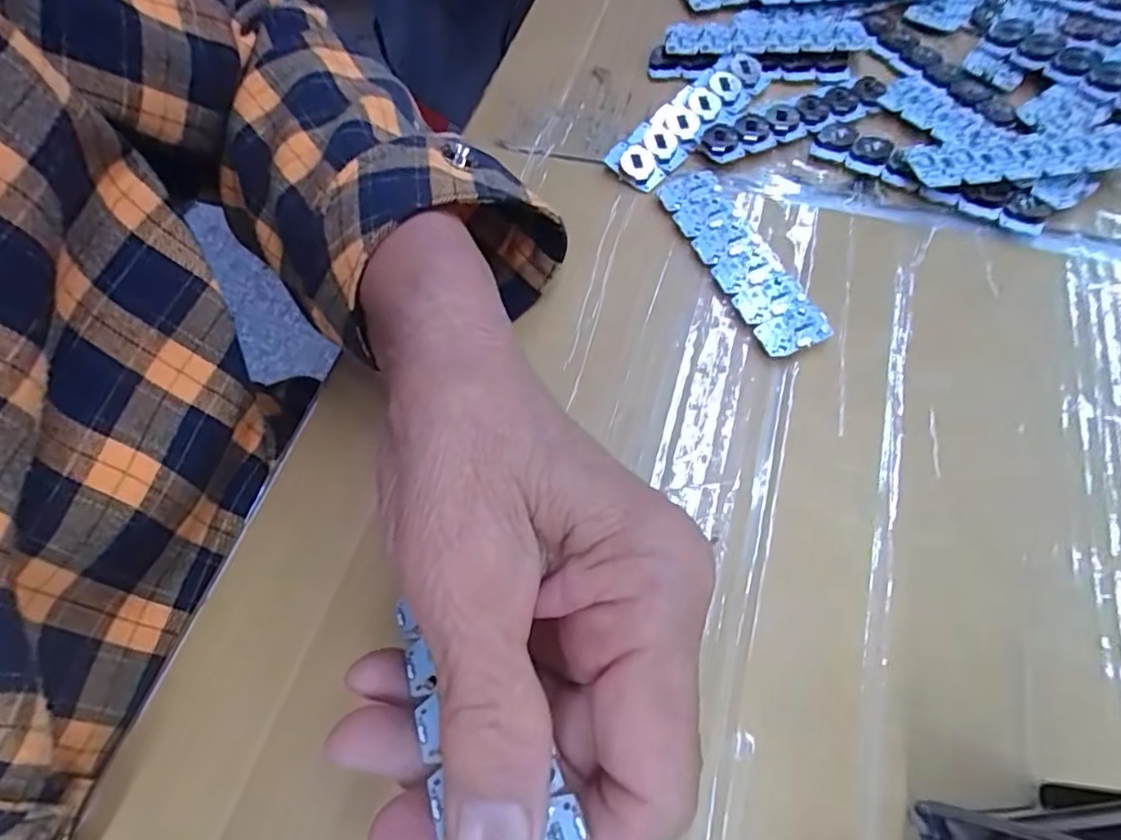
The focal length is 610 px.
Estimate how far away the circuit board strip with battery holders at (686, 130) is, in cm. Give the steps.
Opposite edges: (621, 178), (757, 59)
Actual span ~ 9.4 cm
Span in pixels = sqrt((757 - 621)**2 + (178 - 59)**2) = 181 px
Distance = focal length * actual span / span in pixels = 610 * 9.4 / 181 = 31.7 cm
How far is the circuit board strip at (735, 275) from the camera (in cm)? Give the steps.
Opposite edges: (681, 175), (805, 348)
Actual span ~ 9.5 cm
Span in pixels = sqrt((805 - 681)**2 + (348 - 175)**2) = 213 px
Distance = focal length * actual span / span in pixels = 610 * 9.5 / 213 = 27.2 cm
